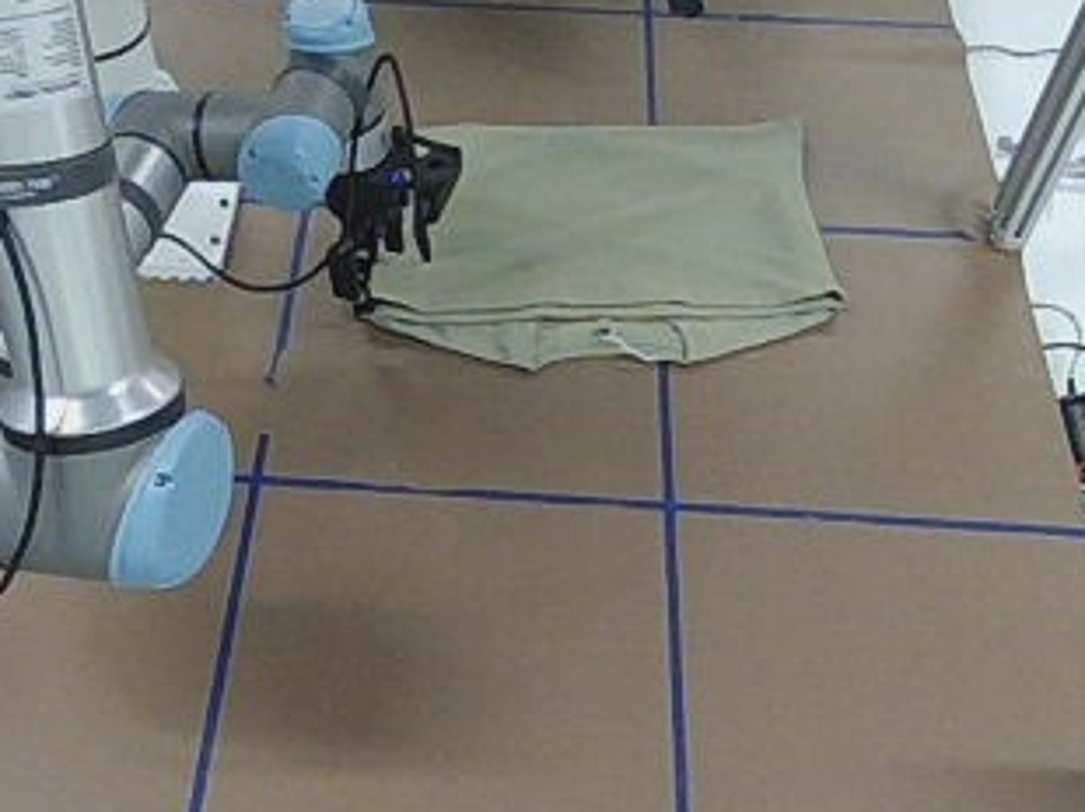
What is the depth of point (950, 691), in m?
1.122
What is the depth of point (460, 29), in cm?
167.4
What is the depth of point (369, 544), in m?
1.209
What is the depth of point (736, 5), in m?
1.710
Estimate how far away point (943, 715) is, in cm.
111.0
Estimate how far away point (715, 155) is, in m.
1.506
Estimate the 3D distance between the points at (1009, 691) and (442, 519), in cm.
52.4
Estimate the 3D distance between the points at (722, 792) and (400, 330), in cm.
58.1
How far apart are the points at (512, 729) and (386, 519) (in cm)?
24.4
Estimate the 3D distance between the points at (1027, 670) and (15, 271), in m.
0.903
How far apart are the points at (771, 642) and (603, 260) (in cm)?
49.1
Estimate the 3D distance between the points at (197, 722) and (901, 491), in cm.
69.7
